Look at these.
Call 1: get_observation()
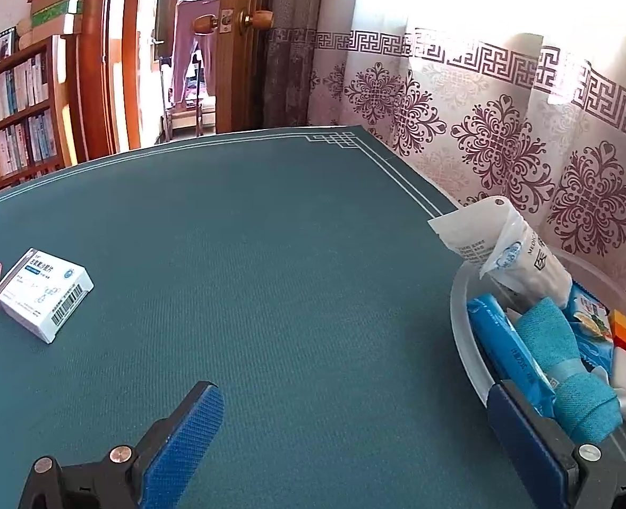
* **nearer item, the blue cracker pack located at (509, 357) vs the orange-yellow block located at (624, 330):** blue cracker pack
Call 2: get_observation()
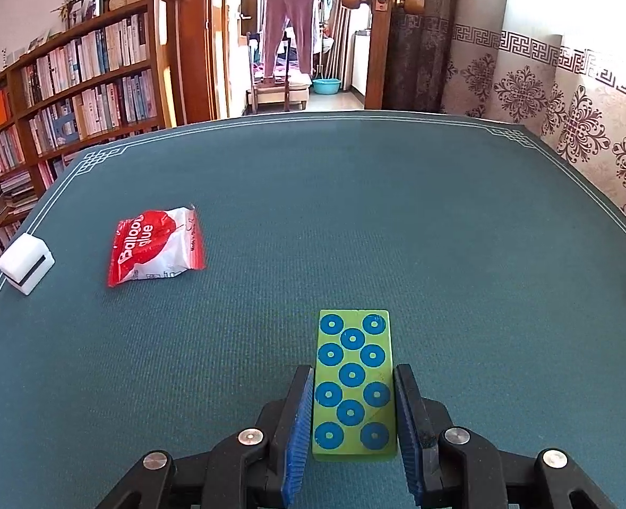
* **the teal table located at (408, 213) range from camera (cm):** 26.6
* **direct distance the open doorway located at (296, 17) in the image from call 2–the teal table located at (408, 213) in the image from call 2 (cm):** 257.6
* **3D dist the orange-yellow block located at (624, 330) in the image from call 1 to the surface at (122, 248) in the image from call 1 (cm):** 44.3
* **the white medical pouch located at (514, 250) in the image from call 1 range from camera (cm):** 17.0
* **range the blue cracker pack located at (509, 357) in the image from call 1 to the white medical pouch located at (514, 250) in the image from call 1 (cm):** 6.6
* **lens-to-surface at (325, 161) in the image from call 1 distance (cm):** 42.2
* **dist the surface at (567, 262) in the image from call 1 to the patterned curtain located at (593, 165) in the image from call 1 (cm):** 12.9
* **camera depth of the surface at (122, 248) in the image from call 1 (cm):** 26.7
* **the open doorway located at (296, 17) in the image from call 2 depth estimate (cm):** 207.0
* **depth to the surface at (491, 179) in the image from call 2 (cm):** 32.1
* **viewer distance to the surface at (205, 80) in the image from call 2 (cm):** 124.2
